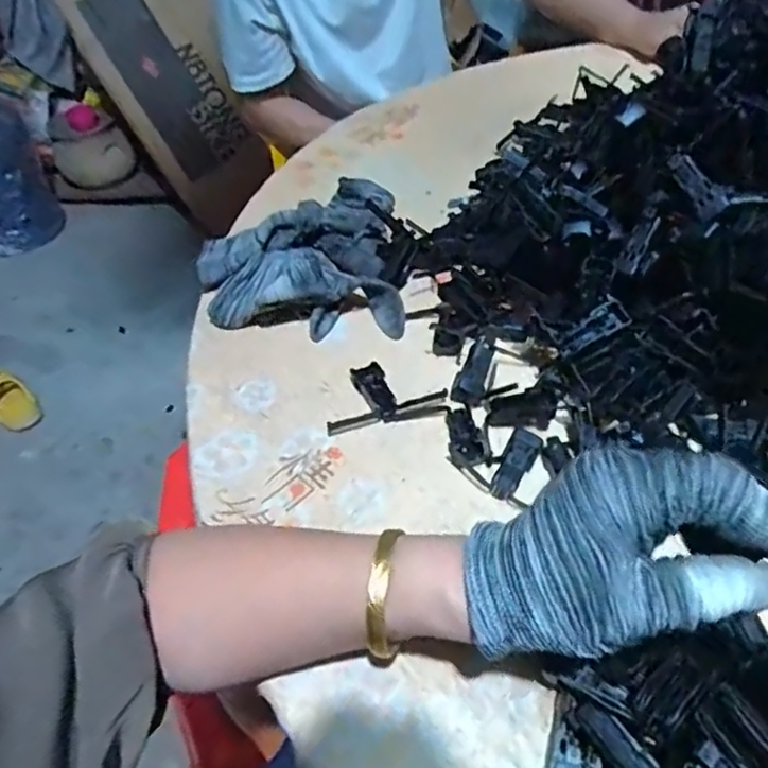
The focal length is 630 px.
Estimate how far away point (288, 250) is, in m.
0.505
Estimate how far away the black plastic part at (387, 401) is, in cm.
43.2
